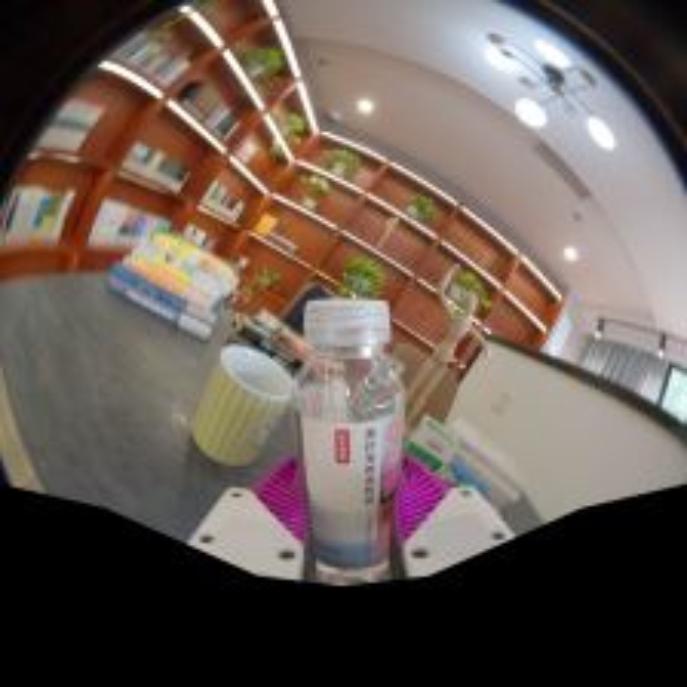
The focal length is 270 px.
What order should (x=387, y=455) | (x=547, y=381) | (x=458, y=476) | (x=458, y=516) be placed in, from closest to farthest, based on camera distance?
1. (x=458, y=516)
2. (x=387, y=455)
3. (x=458, y=476)
4. (x=547, y=381)

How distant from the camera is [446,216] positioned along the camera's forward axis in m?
2.296

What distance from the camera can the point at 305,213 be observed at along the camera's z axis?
2.323 meters

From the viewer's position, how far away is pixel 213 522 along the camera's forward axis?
2.64 inches

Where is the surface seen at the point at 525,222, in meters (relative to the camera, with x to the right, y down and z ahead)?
(1.643, -1.088, 1.828)

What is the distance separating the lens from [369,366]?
101mm

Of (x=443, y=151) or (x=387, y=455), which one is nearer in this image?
(x=387, y=455)

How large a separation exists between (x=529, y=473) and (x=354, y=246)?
231.0 cm

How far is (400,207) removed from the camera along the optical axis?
7.607 feet

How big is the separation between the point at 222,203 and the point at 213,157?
0.519m

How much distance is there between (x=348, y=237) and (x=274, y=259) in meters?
0.754

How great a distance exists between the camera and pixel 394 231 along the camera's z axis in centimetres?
236.7

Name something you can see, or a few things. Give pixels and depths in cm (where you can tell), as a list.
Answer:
- pale yellow ribbed cup-like container (243, 403): 20.3 cm
- clear plastic water bottle (348, 430)

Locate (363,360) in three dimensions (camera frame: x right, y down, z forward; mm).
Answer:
(7, 7, 101)

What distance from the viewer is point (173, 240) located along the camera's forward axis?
43.6cm

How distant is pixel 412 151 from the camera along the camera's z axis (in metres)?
1.932

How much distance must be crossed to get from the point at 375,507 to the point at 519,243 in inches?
114.08

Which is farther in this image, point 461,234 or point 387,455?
point 461,234
